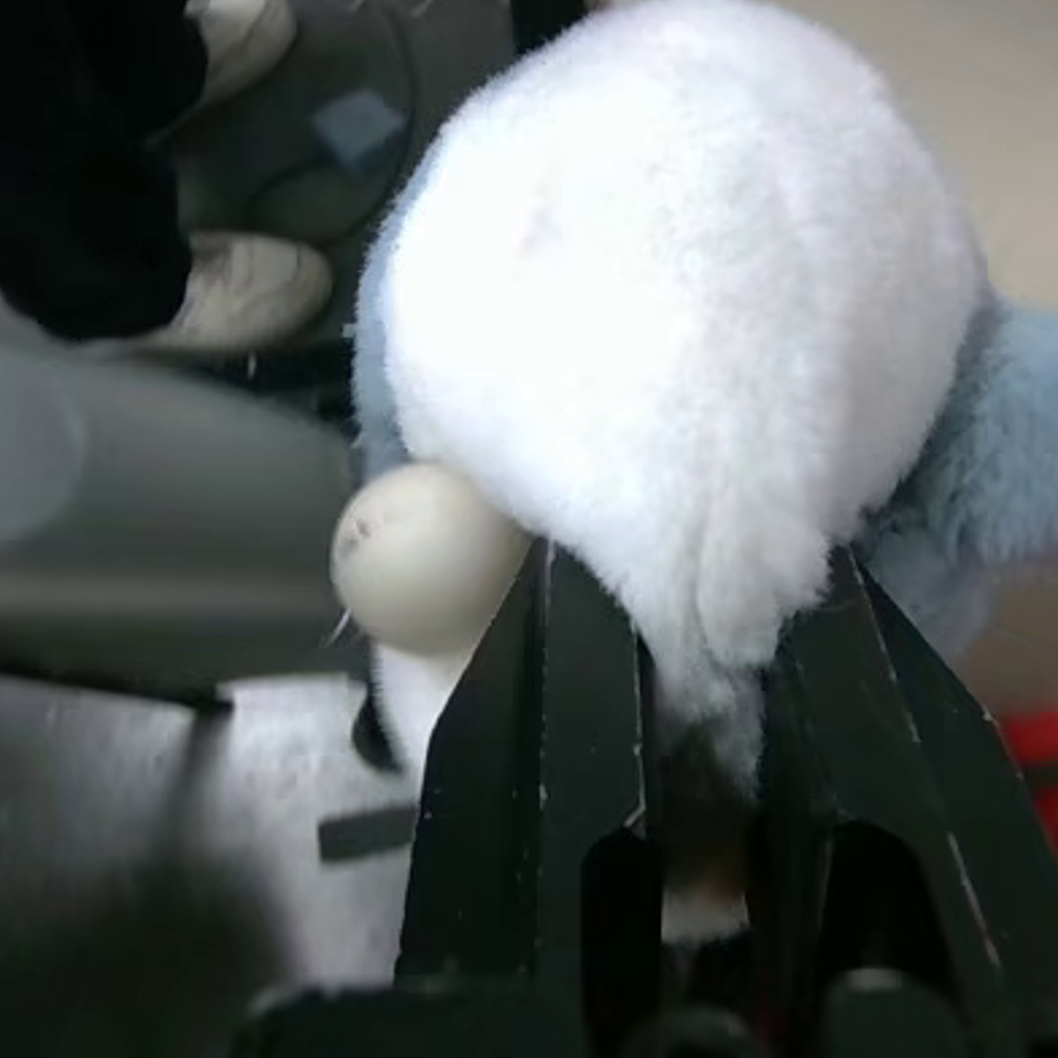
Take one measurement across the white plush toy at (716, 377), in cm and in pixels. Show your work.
Physical size ~ 6.0 cm
Edge pixels: (352, 610), (968, 216)
Apparent size = sqrt((968 - 352)**2 + (610 - 216)**2) = 731 px
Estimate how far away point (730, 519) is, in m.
0.069
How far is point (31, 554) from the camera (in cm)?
28.1
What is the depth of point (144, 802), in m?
0.910
